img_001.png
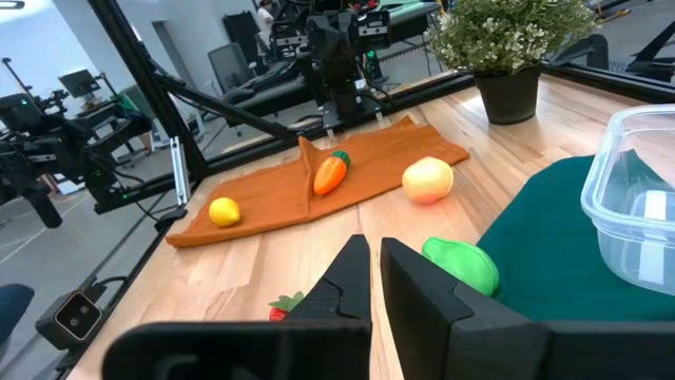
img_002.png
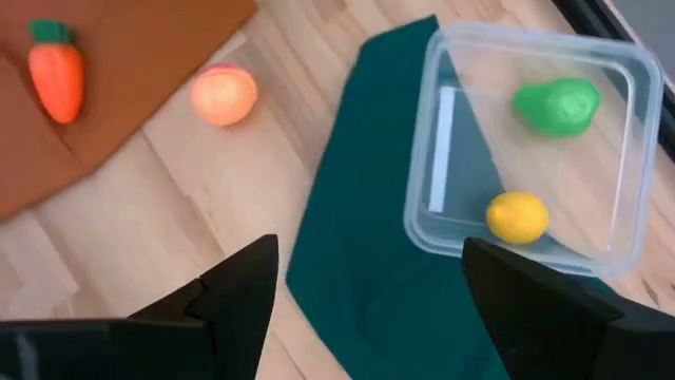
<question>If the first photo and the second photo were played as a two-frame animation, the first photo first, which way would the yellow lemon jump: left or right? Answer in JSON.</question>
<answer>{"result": "right"}</answer>
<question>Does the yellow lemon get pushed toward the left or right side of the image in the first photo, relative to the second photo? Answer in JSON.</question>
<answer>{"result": "left"}</answer>
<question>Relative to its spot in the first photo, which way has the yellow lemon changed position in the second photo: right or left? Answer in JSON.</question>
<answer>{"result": "right"}</answer>
